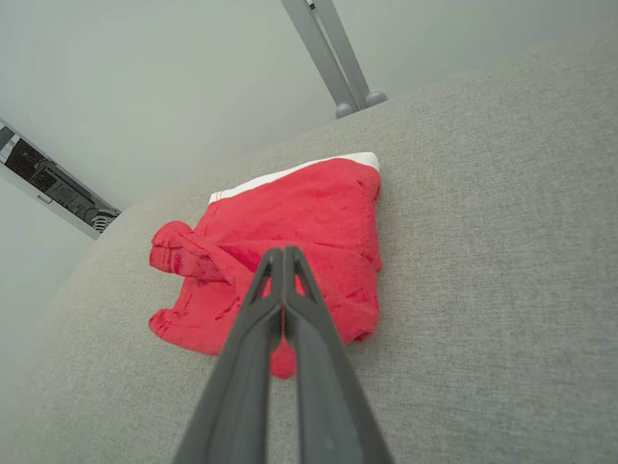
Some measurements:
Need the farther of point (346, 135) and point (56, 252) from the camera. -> point (56, 252)
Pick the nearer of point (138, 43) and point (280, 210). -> point (280, 210)
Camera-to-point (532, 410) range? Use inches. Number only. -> 5.6
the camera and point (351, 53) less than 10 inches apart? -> no
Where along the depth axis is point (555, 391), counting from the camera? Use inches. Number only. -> 5.6
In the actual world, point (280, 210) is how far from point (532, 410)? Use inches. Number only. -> 7.0
